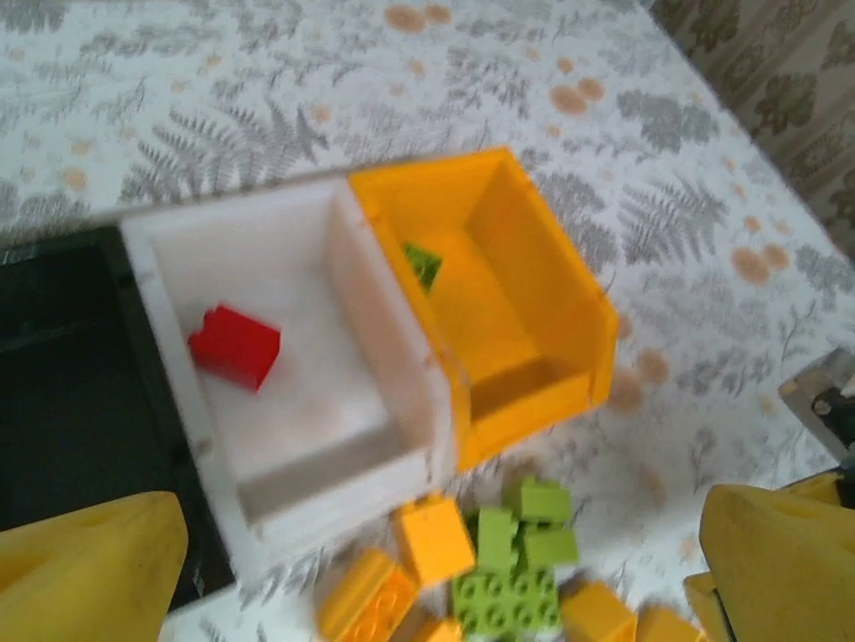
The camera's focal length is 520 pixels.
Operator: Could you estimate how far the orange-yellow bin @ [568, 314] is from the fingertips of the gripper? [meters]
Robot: ~0.263 meters
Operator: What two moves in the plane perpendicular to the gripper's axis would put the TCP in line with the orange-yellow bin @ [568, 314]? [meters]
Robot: right: 0.086 meters, then down: 0.072 meters
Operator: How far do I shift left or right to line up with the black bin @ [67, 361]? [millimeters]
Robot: left: 208 millimeters
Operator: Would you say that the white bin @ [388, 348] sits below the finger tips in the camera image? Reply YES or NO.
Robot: NO
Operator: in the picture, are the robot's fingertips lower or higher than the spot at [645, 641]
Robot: higher
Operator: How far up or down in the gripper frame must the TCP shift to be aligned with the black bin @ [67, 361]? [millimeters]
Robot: down: 75 millimeters
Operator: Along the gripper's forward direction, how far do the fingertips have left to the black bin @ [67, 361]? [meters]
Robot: ~0.181 meters
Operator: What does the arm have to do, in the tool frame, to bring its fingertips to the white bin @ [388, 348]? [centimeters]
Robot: left: 2.7 centimeters, then down: 7.0 centimeters, then forward: 19.0 centimeters
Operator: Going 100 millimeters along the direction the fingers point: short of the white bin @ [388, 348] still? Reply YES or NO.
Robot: YES
